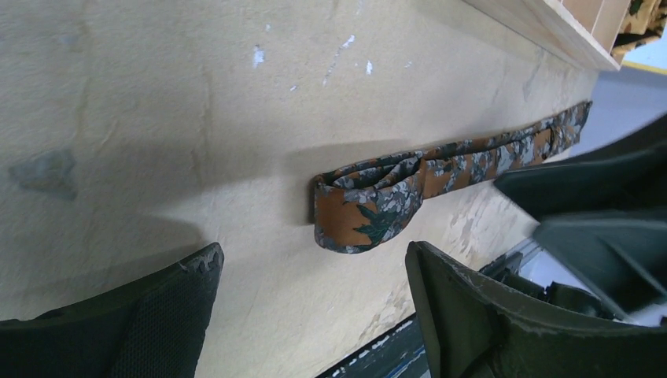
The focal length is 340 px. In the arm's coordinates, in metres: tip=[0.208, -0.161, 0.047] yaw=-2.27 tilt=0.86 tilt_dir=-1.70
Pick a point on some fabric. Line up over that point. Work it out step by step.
Fabric: pixel (371, 193)
Where the gripper would land: (268, 218)
Error right in the image ≈ 0.037 m
Error up in the image ≈ 0.015 m
Image right, in the arm's axes = (cos(yaw), sin(yaw)) = (cos(-2.27), sin(-2.27)) = (-0.644, -0.765)
Image up, in the arm's axes = (-sin(yaw), cos(yaw)) = (0.765, -0.644)
Move = error right * image right + error up * image up = 0.037 * (-0.644, -0.765) + 0.015 * (0.765, -0.644) = (-0.012, -0.038) m
Goal = tip + move = (0.208, -0.161) + (-0.012, -0.038) = (0.196, -0.199) m
Length of the move = sqrt((-0.012)^2 + (-0.038)^2) = 0.040 m
Already lined up (within 0.02 m)? 0.040 >= 0.02, so no
